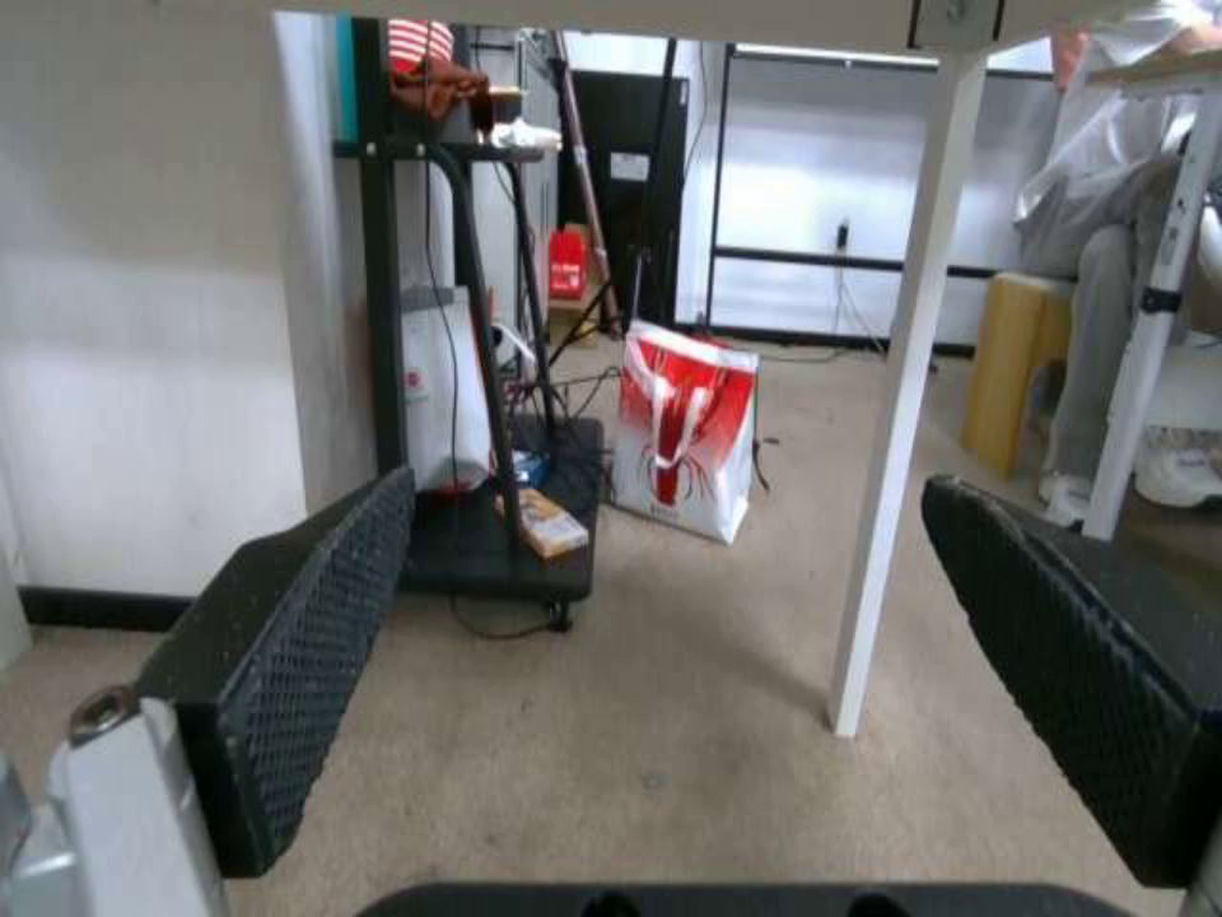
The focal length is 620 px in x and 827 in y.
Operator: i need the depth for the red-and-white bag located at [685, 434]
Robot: about 129.2 centimetres
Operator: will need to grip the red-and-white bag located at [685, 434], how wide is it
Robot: about 28.8 centimetres
